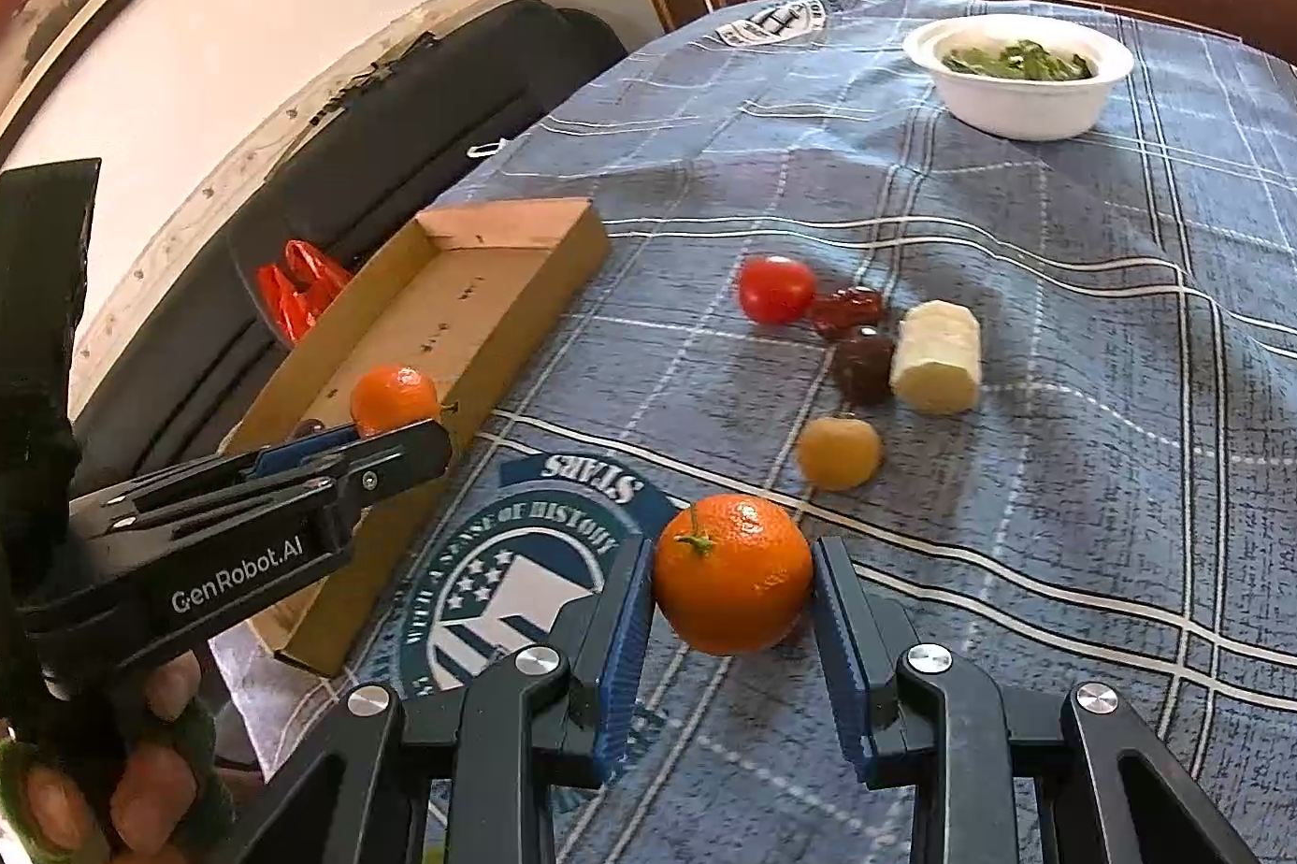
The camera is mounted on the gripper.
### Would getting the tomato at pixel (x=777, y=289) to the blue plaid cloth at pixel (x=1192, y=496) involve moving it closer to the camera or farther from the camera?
closer

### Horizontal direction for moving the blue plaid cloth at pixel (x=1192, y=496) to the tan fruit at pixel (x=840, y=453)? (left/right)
left

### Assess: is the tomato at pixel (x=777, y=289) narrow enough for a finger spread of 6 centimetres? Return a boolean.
true

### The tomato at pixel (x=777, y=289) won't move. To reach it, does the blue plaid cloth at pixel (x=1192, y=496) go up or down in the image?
up

